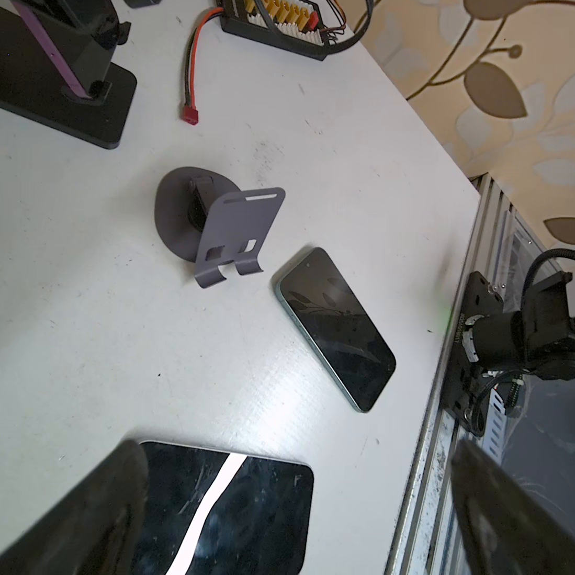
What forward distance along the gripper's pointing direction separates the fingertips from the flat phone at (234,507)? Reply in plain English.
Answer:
Measured along the approach axis, the fingertips are short of the flat phone at (234,507) by 3.4 inches.
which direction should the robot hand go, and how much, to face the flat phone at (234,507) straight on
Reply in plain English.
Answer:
Aiming the tool tip at the flat phone at (234,507) without moving forward requires 1.8 inches left and 6.5 inches down.
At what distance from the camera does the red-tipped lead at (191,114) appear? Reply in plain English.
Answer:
In camera coordinates, the red-tipped lead at (191,114) has a depth of 12.3 inches.
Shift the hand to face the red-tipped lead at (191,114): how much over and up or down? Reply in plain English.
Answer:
The horizontal and vertical correction to target the red-tipped lead at (191,114) is 3.7 inches left and 2.2 inches up.
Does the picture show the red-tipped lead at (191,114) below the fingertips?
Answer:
No.
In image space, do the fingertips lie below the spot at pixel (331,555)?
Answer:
No.
